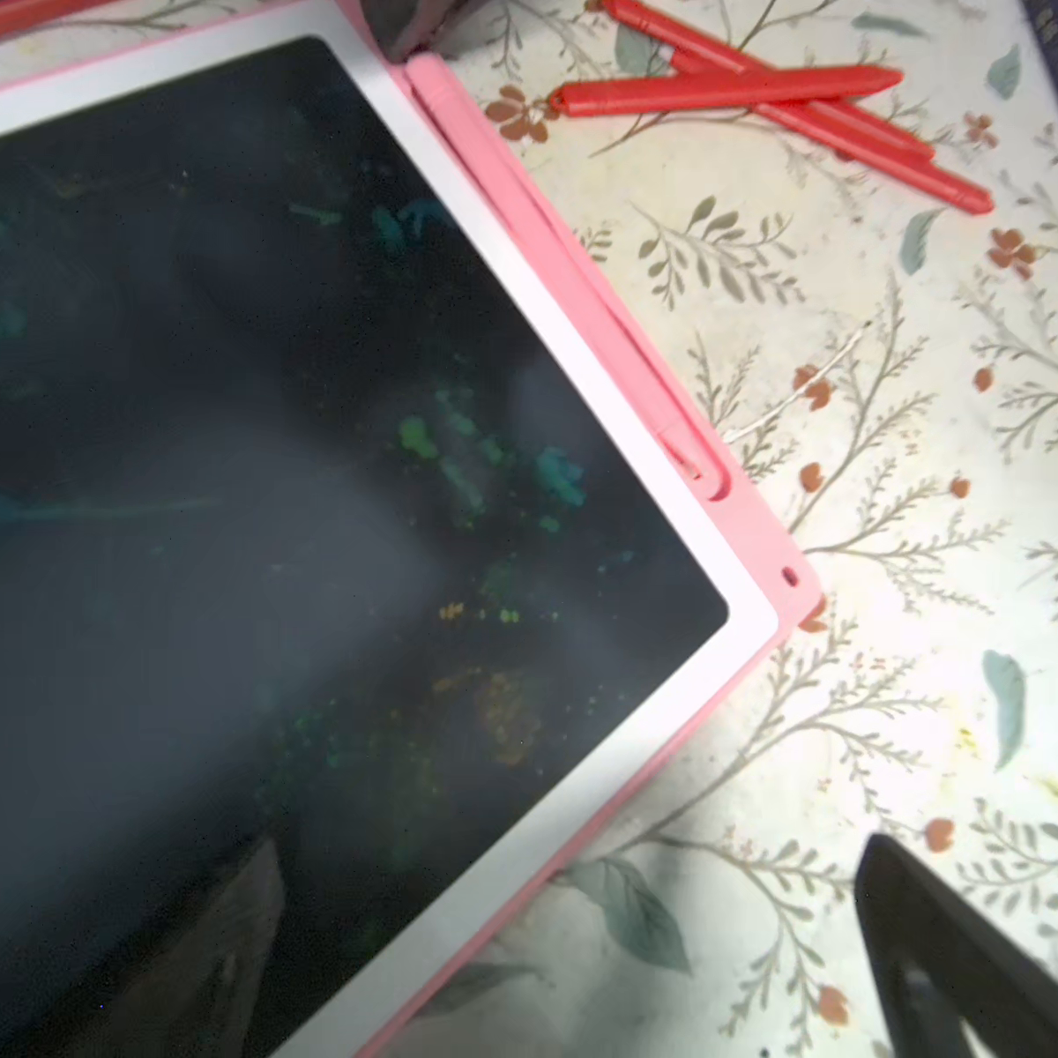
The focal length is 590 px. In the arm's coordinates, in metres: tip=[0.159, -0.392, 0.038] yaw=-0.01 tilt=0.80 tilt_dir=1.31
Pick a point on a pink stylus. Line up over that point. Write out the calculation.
Pink stylus: at (555, 264)
Going straight down, the gripper lands at: (537, 839)
Error right in the picture ≈ 0.003 m
Error up in the picture ≈ 0.121 m
Picture right, in the arm's axes = (cos(yaw), sin(yaw)) = (cos(-0.01), sin(-0.01)) = (1.000, -0.010)
Picture up, in the arm's axes = (-sin(yaw), cos(yaw)) = (0.010, 1.000)
Move = error right × picture right + error up × picture up = 0.003 × (1.000, -0.010) + 0.121 × (0.010, 1.000) = (0.004, 0.121) m
Goal = tip + move = (0.159, -0.392) + (0.004, 0.121) = (0.163, -0.271) m
Length of the move = √(0.004² + 0.121²) = 0.121 m
Lined up already (within 0.02 m)? 0.121 ≥ 0.02, so no
